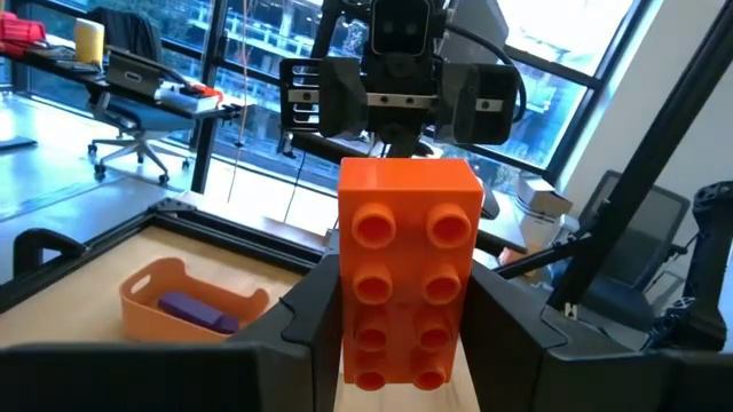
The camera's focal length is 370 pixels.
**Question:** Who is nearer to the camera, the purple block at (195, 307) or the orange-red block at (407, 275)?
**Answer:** The orange-red block.

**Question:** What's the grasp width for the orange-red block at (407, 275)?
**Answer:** Approximately 3.1 centimetres.

